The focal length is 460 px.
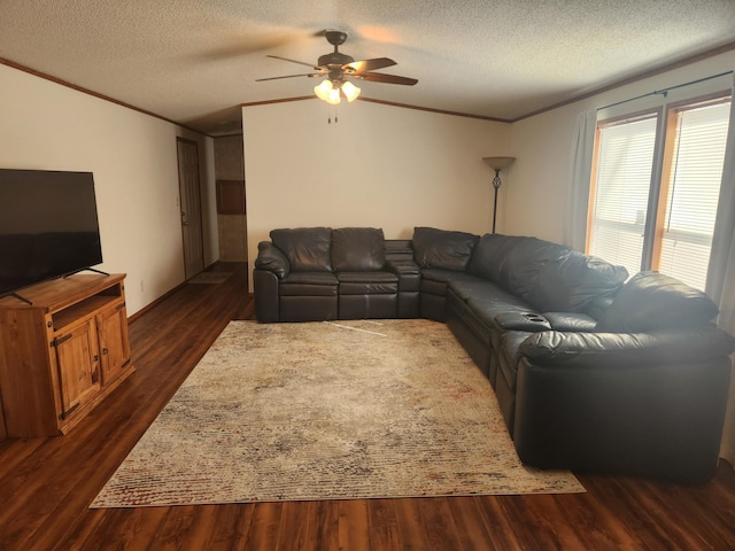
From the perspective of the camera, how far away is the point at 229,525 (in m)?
2.00

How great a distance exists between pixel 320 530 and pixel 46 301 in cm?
202

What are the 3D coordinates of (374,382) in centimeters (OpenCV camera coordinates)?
(6, 80, 341)

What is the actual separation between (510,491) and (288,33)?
10.2 feet

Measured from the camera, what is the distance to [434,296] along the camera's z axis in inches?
196

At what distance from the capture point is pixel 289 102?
222 inches

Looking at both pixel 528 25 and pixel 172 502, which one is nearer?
pixel 172 502

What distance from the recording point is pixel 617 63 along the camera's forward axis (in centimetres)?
324

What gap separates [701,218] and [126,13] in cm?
363

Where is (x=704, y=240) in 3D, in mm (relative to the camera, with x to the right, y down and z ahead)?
(2110, -219, 2857)

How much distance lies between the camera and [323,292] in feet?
16.0

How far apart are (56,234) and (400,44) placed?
106 inches

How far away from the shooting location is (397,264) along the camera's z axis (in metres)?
5.39

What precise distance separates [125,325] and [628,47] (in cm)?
399

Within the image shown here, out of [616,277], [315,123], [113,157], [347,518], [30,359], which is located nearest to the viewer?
[347,518]

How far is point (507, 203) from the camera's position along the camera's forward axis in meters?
6.06

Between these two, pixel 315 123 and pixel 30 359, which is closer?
pixel 30 359

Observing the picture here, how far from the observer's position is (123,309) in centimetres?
346

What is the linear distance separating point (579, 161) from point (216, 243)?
6397 mm

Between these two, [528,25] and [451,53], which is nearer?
[528,25]

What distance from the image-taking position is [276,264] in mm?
4785

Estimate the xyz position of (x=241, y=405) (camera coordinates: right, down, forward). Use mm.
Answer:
(-836, 866, 3033)

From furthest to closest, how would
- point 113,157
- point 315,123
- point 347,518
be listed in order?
point 315,123
point 113,157
point 347,518
